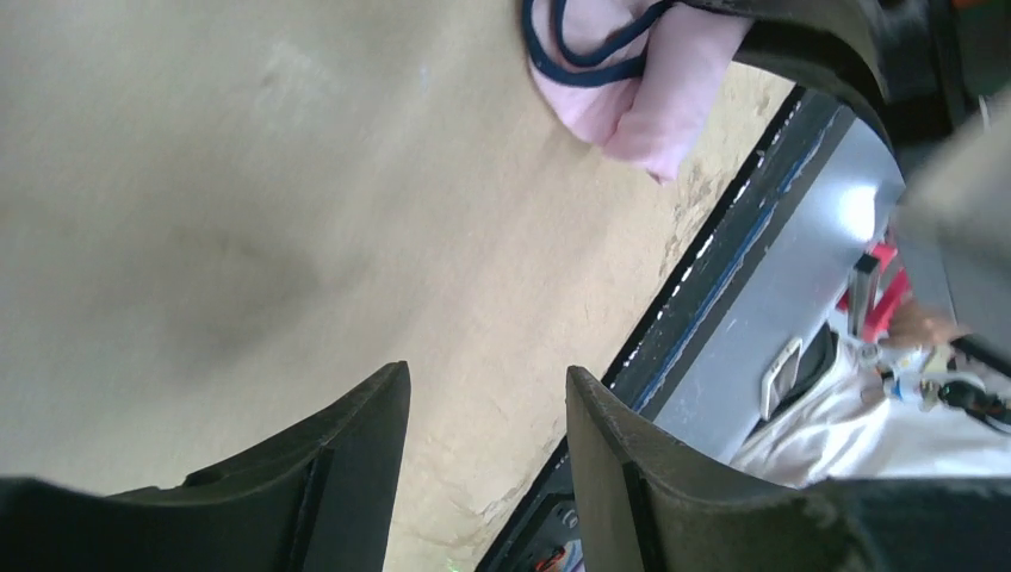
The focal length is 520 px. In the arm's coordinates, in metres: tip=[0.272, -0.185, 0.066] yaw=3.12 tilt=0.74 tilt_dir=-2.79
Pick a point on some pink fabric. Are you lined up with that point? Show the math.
Pink fabric: at (637, 116)
Where the gripper would land if lowered straight down: (389, 290)
Error right in the picture ≈ 0.098 m
Error up in the picture ≈ 0.050 m
Picture right, in the arm's axes = (cos(yaw), sin(yaw)) = (cos(3.12), sin(3.12)) = (-1.000, 0.022)
Picture up, in the arm's axes = (-sin(yaw), cos(yaw)) = (-0.022, -1.000)
Move = error right × picture right + error up × picture up = 0.098 × (-1.000, 0.022) + 0.050 × (-0.022, -1.000) = (-0.099, -0.048) m
Goal = tip + move = (0.272, -0.185) + (-0.099, -0.048) = (0.173, -0.233) m
Length of the move = √((-0.099)² + (-0.048)²) = 0.110 m
Lined up (within 0.02 m)? 0.110 ≥ 0.02, so no
